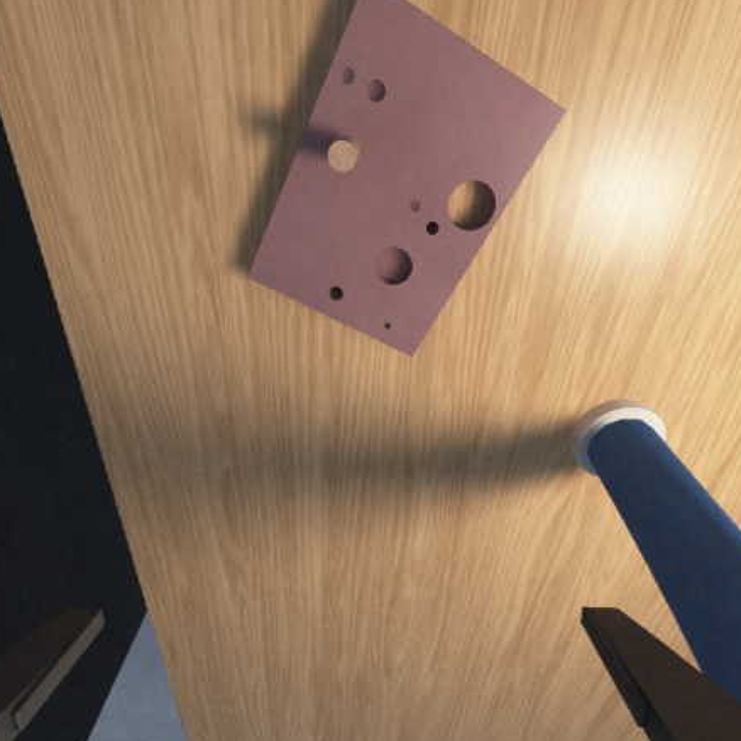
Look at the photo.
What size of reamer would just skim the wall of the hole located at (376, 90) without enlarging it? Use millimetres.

13 mm

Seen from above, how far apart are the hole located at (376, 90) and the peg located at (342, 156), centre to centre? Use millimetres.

42 mm

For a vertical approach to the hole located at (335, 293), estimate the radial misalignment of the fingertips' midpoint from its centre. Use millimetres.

47 mm

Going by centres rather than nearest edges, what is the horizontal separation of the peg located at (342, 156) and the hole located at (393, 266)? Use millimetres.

91 mm

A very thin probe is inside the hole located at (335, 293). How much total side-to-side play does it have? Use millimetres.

12 mm

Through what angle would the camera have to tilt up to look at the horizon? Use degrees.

62 deg

